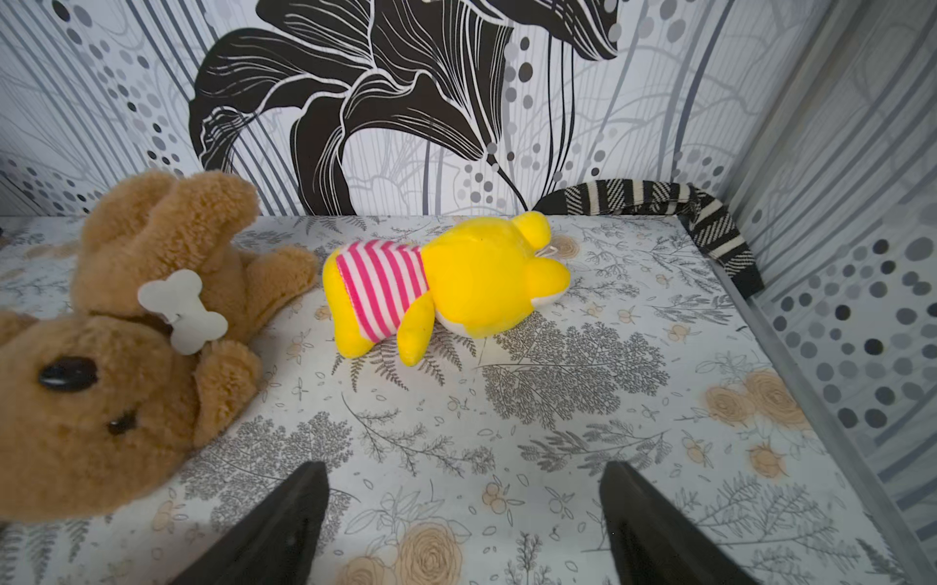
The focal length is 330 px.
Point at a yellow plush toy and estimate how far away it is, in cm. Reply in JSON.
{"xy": [476, 281], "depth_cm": 25.2}
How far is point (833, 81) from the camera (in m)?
0.29
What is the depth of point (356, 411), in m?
0.26
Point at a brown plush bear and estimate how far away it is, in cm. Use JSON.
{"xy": [112, 405], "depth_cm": 18.1}
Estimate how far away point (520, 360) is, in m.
0.28
